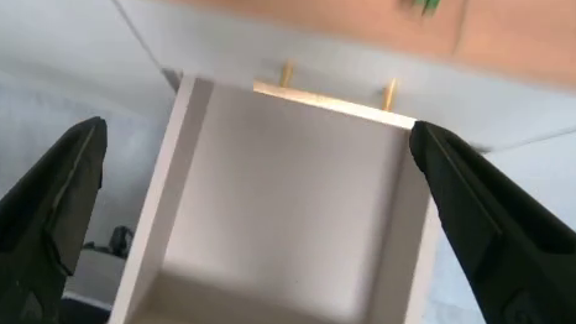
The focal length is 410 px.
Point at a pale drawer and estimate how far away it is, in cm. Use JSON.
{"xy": [281, 257], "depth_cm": 63.3}
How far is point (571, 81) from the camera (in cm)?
28.0
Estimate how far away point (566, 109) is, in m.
0.352
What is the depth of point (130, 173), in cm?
110.2
